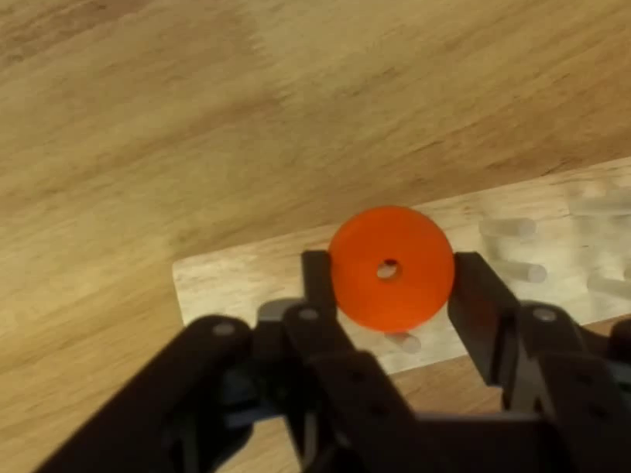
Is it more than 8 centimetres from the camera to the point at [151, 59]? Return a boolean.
True
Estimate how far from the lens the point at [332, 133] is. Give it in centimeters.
20.3 centimetres
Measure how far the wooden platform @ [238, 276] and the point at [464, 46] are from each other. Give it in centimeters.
11.8 centimetres
